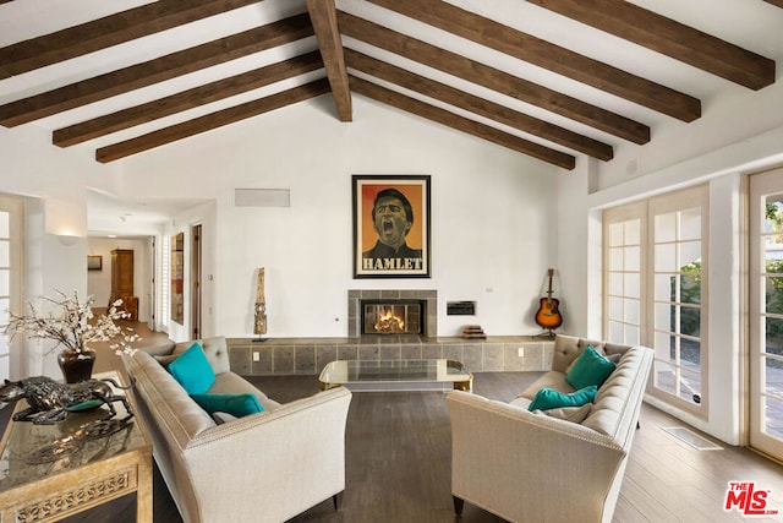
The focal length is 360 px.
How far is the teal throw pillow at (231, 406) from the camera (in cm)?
189.5
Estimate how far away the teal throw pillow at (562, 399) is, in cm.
196.6
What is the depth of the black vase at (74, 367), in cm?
250.4
